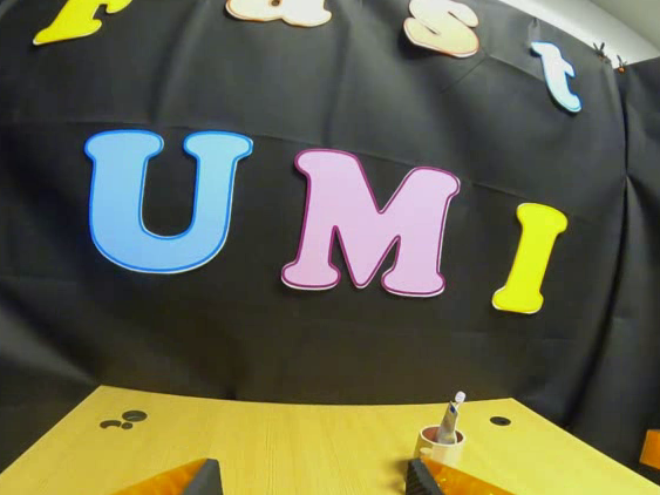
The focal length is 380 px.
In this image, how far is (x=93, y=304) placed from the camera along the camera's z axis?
2.211 ft

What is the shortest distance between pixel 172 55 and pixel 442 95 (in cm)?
61.1

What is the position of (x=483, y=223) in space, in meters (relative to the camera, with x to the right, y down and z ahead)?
(0.364, -0.074, 0.842)

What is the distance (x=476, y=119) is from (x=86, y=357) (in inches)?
43.34

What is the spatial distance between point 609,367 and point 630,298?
0.251 metres

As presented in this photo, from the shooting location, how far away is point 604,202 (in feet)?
3.023

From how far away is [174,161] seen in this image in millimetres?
694

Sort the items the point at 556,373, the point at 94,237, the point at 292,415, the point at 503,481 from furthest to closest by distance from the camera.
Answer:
the point at 556,373 → the point at 292,415 → the point at 94,237 → the point at 503,481

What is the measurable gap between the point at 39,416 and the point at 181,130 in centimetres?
78.6

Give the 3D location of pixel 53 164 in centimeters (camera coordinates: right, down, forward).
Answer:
(-58.2, -22.8, 62.8)

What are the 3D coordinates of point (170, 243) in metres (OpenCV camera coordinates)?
(-0.313, -0.017, 0.695)

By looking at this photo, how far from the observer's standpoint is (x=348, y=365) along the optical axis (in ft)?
2.652

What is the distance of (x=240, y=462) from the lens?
1.809ft

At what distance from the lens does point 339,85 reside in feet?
2.456

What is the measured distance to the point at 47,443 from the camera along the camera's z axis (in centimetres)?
46.0

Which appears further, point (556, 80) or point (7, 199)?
point (556, 80)

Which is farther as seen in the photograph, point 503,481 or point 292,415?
point 292,415

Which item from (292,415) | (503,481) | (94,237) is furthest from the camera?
(292,415)

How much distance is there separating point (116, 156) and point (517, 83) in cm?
99.3

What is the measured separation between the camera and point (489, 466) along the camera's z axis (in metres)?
0.594

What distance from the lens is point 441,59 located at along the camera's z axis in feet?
2.599

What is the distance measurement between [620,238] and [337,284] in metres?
0.940

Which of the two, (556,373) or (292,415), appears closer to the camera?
(292,415)
